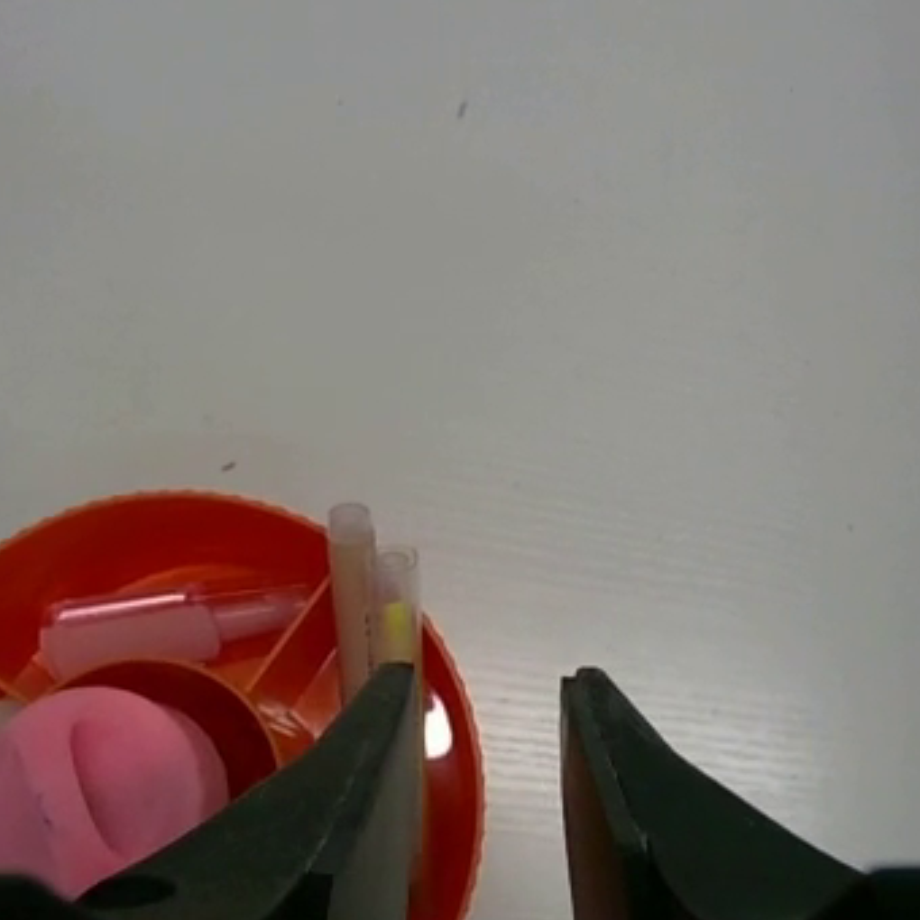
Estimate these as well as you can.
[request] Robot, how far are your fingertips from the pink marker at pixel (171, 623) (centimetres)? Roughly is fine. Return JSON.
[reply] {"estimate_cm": 15}
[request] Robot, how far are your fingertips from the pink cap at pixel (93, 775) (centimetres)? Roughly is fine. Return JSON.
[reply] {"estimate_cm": 8}
